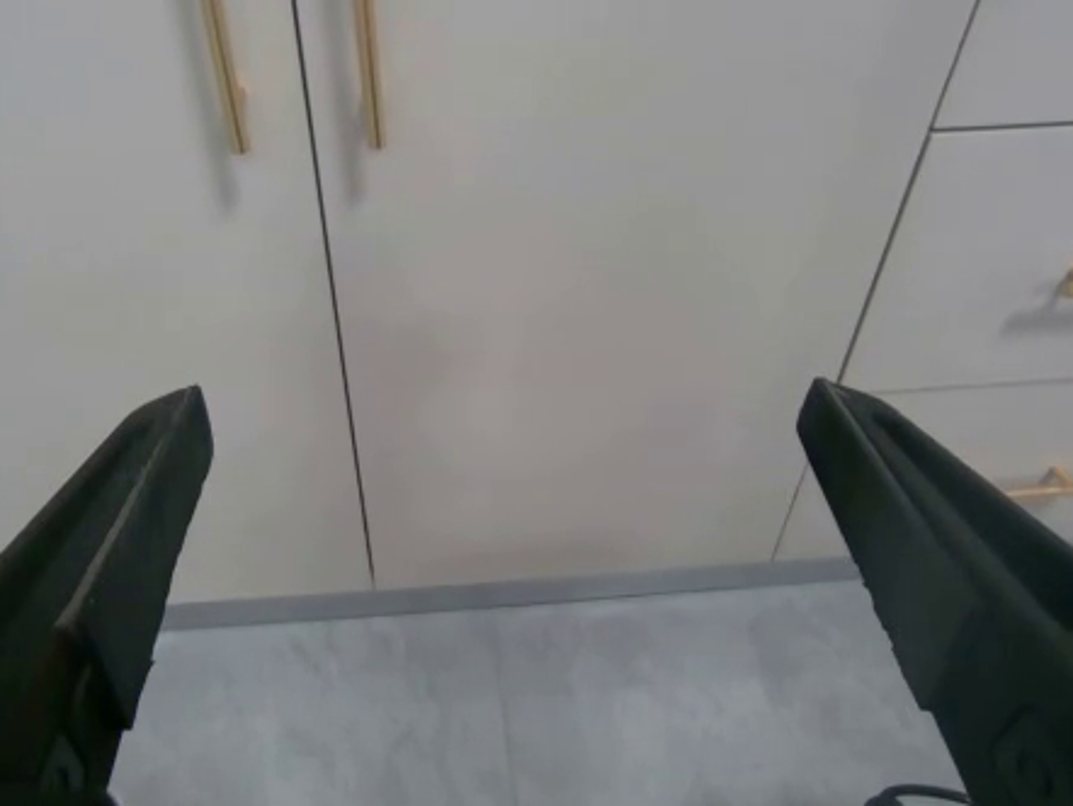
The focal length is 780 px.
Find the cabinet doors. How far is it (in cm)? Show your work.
Location: (600, 292)
Edges: (341, 292), (863, 292)
Size in the image = 863 − 341 = 522 px
True size ≈ 40.7 cm
Distance = focal length × true size / size in the image = 780 × 40.7 / 522 = 60.8 cm
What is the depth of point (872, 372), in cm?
67.6
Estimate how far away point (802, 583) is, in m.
0.942
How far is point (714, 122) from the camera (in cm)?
51.0
